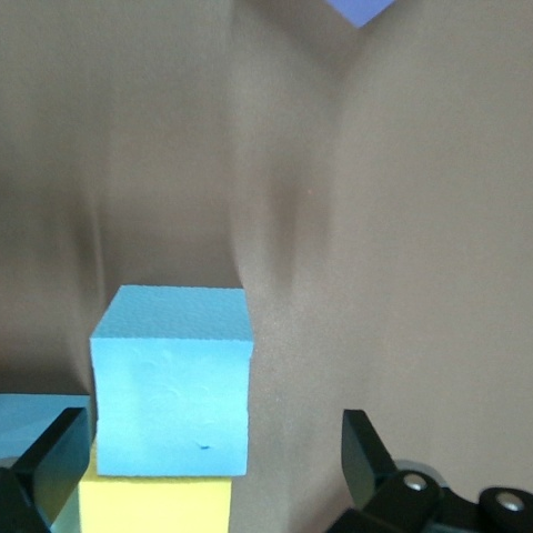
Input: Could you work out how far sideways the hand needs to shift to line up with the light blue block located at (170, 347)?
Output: 1.5 centimeters to the left
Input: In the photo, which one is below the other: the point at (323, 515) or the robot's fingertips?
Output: the point at (323, 515)
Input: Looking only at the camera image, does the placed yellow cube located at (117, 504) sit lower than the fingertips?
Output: yes
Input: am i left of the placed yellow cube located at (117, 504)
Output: no
